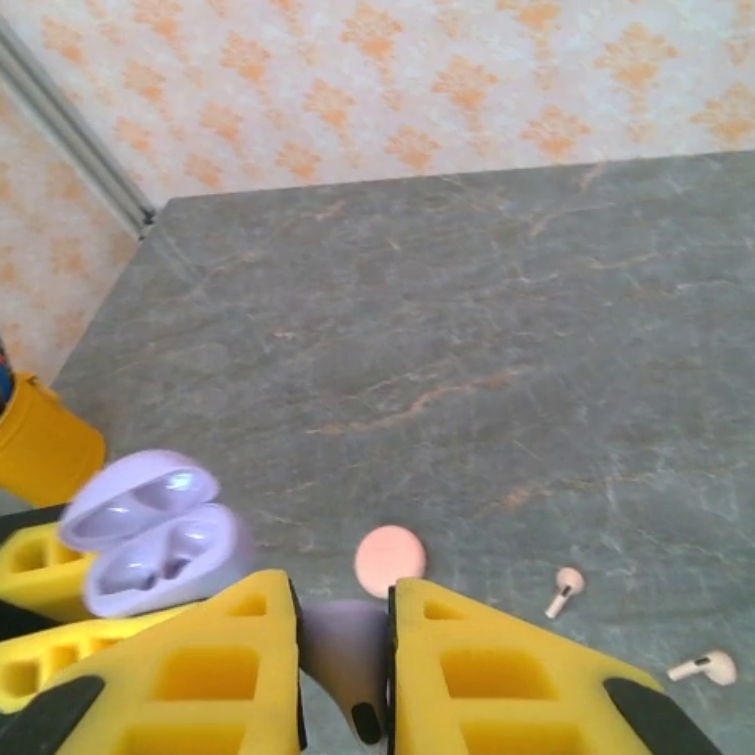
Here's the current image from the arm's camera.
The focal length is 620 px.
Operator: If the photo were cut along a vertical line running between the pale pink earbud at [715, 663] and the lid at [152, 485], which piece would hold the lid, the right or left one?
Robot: Left
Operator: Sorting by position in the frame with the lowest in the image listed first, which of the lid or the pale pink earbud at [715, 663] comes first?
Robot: The pale pink earbud
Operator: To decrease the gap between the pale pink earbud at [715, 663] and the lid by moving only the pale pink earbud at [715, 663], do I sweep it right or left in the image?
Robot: Left
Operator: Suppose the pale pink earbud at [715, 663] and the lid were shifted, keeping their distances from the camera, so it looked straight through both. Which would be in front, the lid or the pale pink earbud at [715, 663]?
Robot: The lid
